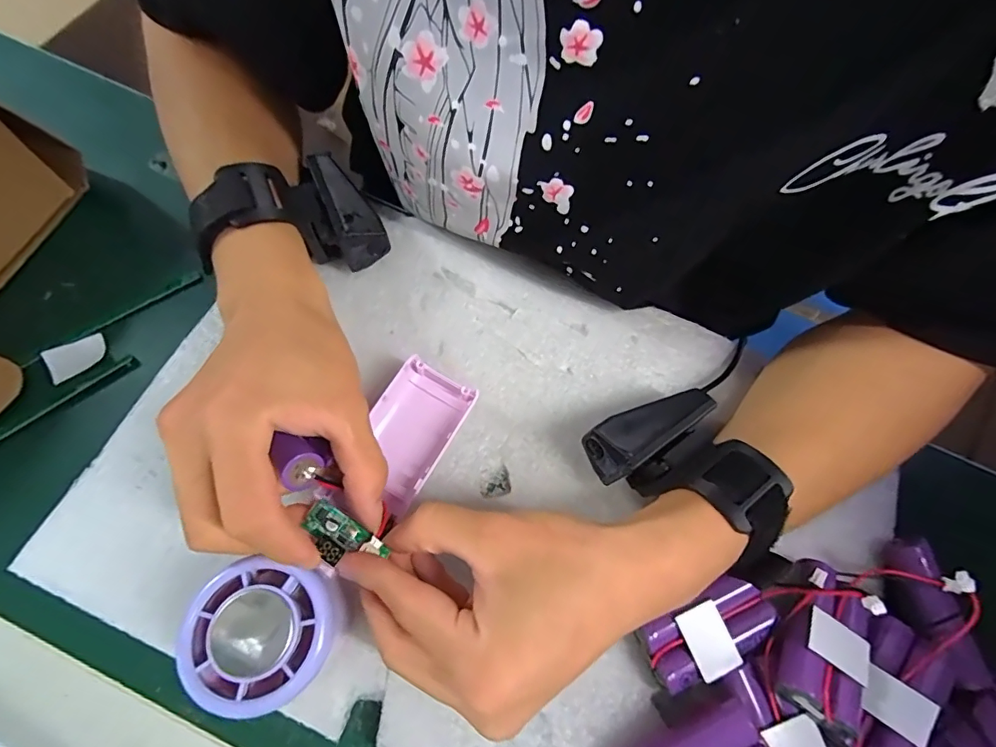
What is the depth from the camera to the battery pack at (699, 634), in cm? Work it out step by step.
Edges: (655, 677), (770, 603)
Physical size parallel to the image plane: about 6.7 cm
Size in pixels = sqrt((770 - 655)^2 + (677 - 603)^2) = 137 px
Focal length: about 480 px
Depth = focal length * physical size / size in pixels = 480 * 6.7 / 137 = 23.5 cm
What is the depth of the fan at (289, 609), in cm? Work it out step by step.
Edges: (411, 357), (207, 712)
Physical size parallel to the image plane: about 18.7 cm
Size in pixels = sqrt((411 - 207)^2 + (712 - 357)^2) = 409 px
Depth = focal length * physical size / size in pixels = 480 * 18.7 / 409 = 21.9 cm
